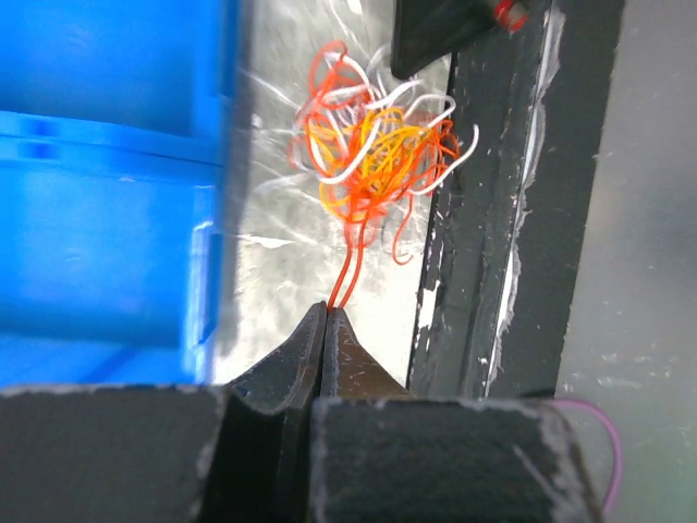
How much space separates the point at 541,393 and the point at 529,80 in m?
0.241

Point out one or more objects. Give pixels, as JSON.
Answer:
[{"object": "cables", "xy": [370, 143]}]

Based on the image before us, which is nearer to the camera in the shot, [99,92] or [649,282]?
[99,92]

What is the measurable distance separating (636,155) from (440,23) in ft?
0.605

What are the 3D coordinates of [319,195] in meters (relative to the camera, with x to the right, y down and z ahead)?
(-0.020, -0.050, 0.314)

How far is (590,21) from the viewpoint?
0.300 m

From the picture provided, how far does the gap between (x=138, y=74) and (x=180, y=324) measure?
0.181 m

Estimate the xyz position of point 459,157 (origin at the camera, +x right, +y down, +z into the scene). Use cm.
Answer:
(8.2, -7.9, 31.3)

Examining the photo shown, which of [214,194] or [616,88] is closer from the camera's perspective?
[214,194]

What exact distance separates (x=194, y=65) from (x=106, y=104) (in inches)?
2.66

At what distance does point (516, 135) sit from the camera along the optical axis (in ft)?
1.025

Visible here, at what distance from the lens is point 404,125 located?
307 mm

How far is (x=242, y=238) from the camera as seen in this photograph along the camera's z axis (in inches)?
12.46

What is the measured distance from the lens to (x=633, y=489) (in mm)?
358

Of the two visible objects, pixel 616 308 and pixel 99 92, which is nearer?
pixel 99 92

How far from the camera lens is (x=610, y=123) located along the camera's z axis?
1.022ft

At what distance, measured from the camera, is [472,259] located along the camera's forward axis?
0.325 meters

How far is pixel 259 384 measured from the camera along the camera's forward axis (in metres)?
0.081
